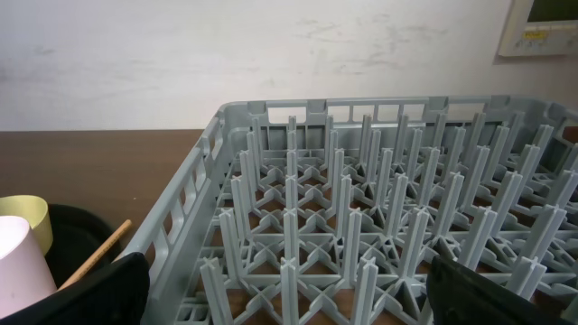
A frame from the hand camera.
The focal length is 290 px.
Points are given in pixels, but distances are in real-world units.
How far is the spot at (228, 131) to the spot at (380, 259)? About 29.1 centimetres.
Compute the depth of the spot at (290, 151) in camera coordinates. About 44.9 centimetres.
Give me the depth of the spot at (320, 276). About 26.8 centimetres.
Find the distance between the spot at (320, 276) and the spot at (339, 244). About 5.7 centimetres.
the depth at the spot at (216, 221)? About 35.3 centimetres.
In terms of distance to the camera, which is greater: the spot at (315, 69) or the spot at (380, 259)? The spot at (315, 69).
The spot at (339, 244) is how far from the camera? About 31.6 centimetres.
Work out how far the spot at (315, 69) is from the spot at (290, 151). About 21.2 centimetres.
